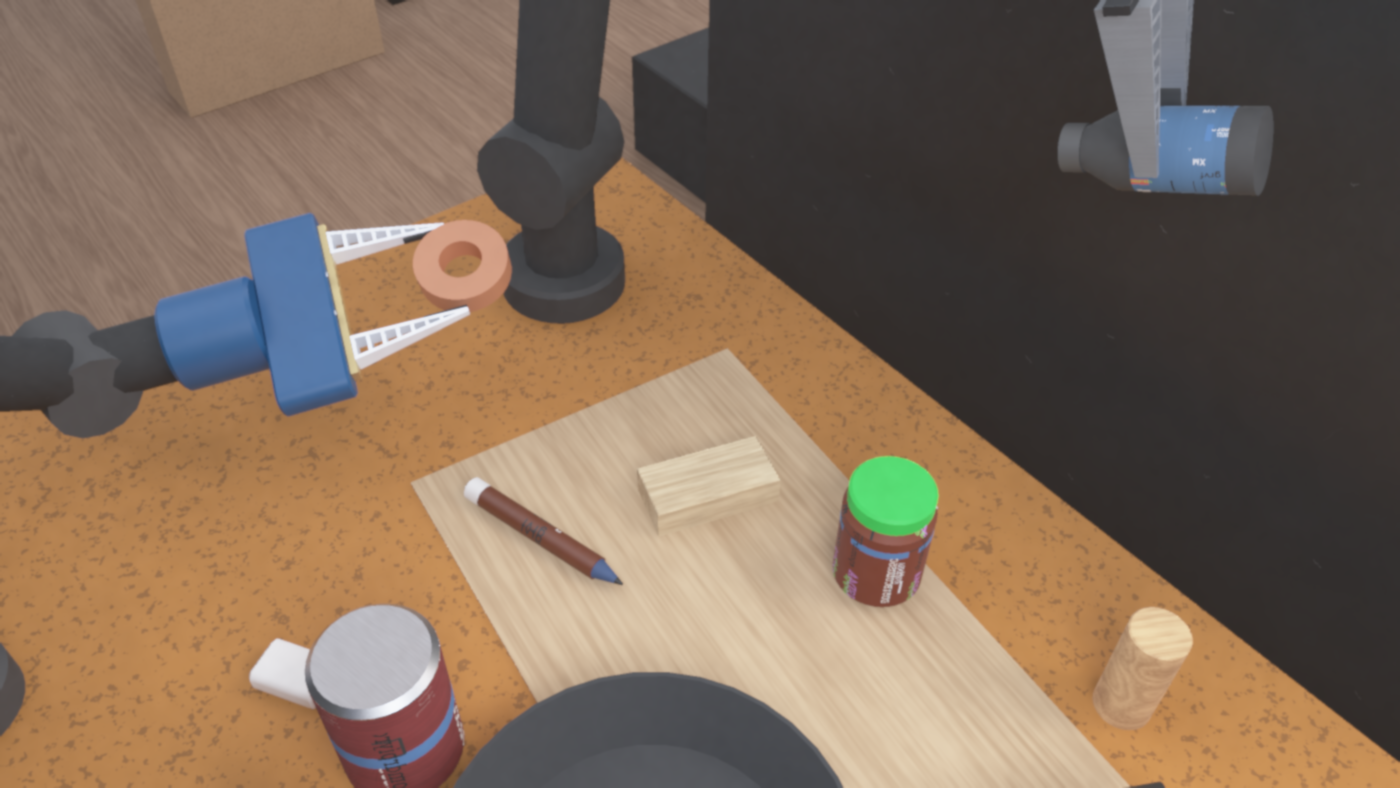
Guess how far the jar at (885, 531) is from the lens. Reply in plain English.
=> 72.9 cm, roughly.
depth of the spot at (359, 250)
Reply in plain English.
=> Roughly 86.0 cm from the viewpoint.
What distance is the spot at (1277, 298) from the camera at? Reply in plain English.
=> I'd say 80.8 cm.
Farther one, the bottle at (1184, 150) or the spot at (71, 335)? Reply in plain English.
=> the spot at (71, 335)
